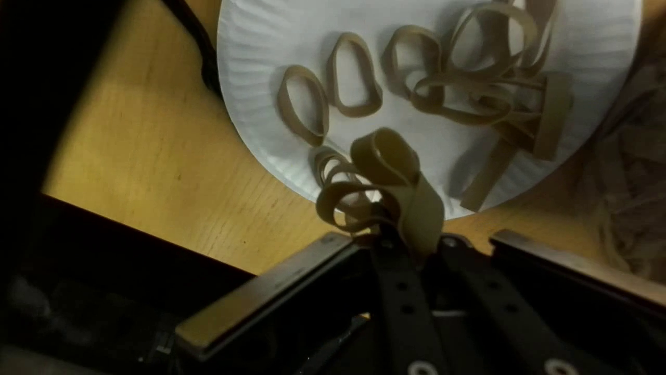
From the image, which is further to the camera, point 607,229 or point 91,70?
point 91,70

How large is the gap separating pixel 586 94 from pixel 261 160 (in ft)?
0.682

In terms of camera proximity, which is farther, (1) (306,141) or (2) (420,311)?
(1) (306,141)

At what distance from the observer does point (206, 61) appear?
0.773 ft

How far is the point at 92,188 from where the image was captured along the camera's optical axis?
338 mm

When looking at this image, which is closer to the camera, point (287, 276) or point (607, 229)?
point (287, 276)

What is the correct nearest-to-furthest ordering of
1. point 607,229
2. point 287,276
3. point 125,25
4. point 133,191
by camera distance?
1. point 287,276
2. point 607,229
3. point 125,25
4. point 133,191

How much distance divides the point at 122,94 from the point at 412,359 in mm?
272

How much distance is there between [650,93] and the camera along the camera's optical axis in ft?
0.607

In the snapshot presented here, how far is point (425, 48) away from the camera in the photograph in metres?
0.219

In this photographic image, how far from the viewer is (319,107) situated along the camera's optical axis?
0.252 metres

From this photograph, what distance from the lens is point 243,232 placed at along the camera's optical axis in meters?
0.354

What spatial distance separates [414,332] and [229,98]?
0.204 metres

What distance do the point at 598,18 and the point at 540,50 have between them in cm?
2.8

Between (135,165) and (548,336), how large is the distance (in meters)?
0.316

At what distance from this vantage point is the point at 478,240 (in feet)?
1.062

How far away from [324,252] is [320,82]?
0.488 ft

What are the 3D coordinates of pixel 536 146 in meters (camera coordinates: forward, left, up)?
(0.237, -0.126, 0.026)

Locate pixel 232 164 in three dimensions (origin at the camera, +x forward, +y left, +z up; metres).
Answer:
(0.299, 0.078, 0.018)

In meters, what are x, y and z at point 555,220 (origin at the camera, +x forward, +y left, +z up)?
(0.298, -0.173, -0.025)

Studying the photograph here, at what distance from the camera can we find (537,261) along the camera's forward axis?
11.7 cm

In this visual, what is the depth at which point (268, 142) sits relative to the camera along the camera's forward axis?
0.882ft

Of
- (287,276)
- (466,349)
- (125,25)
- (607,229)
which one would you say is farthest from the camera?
(125,25)
